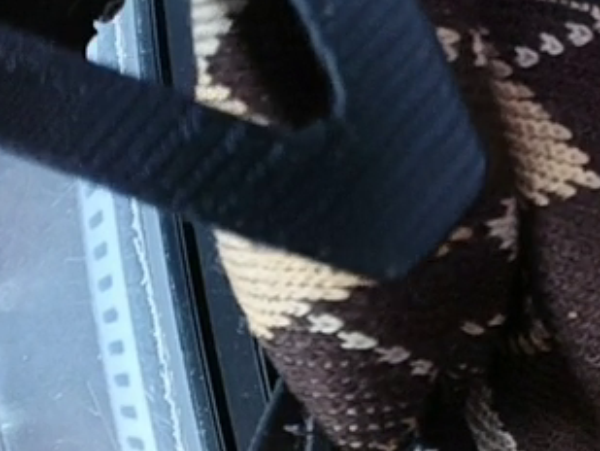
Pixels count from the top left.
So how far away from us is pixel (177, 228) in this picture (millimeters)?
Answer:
174 millimeters
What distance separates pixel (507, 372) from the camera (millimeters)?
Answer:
83 millimeters
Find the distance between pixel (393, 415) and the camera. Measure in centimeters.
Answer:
6.8 centimeters
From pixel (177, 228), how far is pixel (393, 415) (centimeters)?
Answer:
11.6 centimeters
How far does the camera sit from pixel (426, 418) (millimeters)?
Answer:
66 millimeters
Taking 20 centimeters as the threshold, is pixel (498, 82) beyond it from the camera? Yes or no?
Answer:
No
